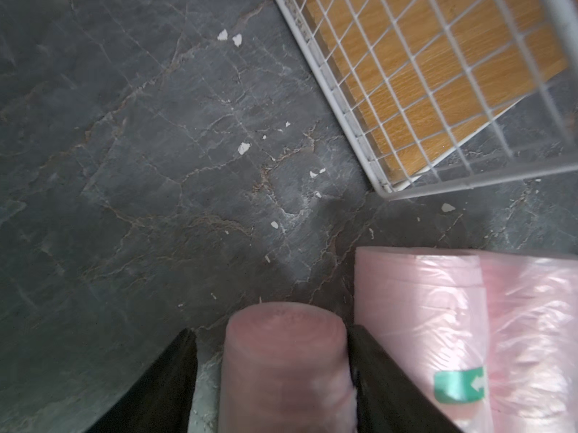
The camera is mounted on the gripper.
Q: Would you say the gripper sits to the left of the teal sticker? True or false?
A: true
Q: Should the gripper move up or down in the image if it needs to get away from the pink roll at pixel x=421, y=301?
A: down
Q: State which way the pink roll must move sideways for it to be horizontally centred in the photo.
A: left
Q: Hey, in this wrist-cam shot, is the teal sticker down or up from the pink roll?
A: down
